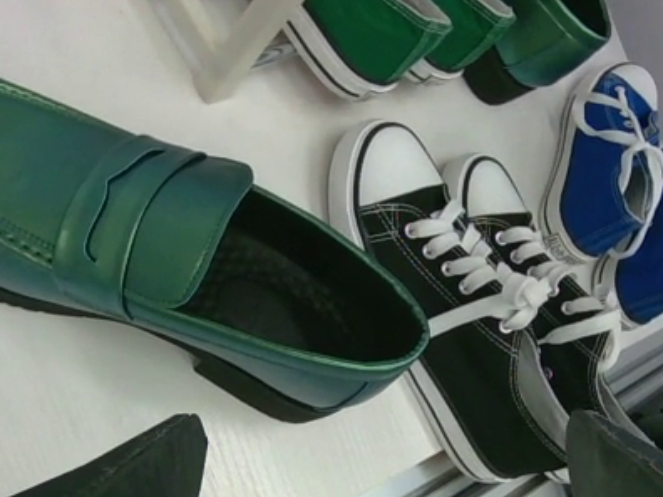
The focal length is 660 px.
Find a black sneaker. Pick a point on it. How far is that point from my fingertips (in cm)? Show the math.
Where the fingertips would meet: at (382, 430), depth ≈ 14.9 cm
Black sneaker: at (488, 399), depth ≈ 40.7 cm
Ahead = object depth − fingertip depth = 40.7 − 14.9 = 25.8 cm
Right of the fingertips ≈ 6.7 cm
Down from the fingertips ≈ 1.4 cm
Distance = √(ahead² + right² + down²) = √(25.8² + 6.7² + 1.4²) = 26.7 cm
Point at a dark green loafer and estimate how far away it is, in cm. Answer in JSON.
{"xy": [56, 211], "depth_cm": 26.4}
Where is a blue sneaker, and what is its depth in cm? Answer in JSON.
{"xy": [610, 173], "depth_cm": 52.9}
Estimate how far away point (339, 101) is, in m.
0.451
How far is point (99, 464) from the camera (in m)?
0.110
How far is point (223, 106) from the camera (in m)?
0.397
